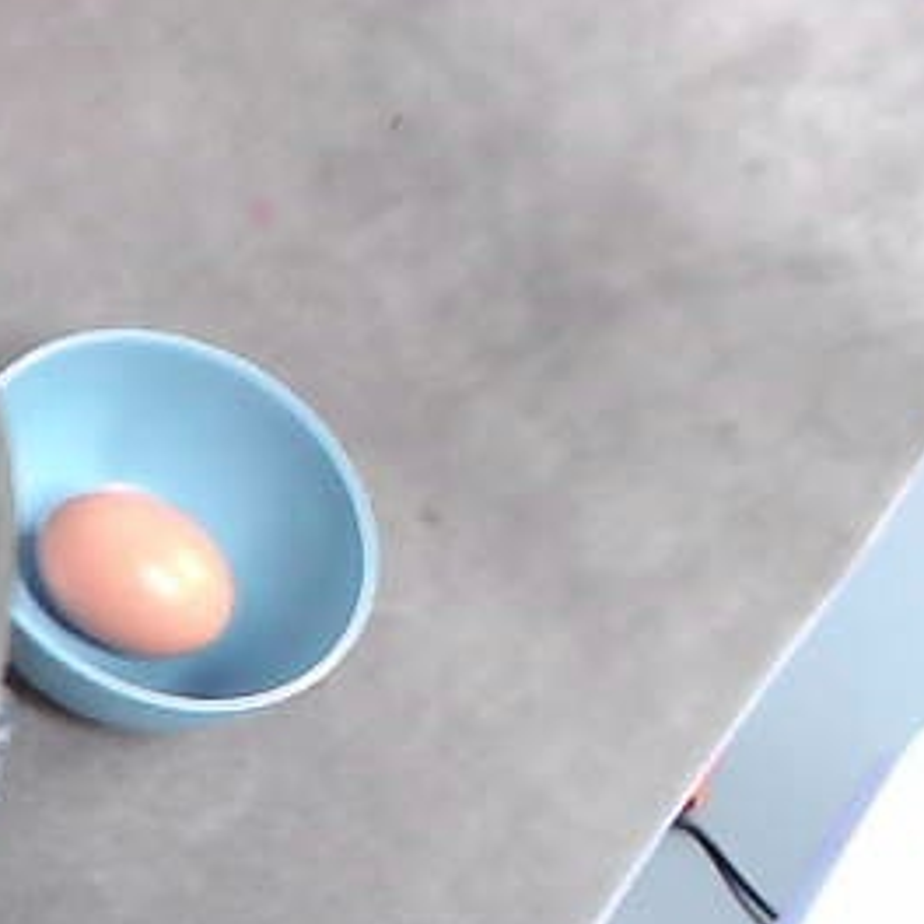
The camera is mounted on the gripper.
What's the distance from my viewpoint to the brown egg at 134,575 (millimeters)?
About 444 mm from the camera.
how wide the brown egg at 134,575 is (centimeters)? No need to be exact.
About 6 cm across.
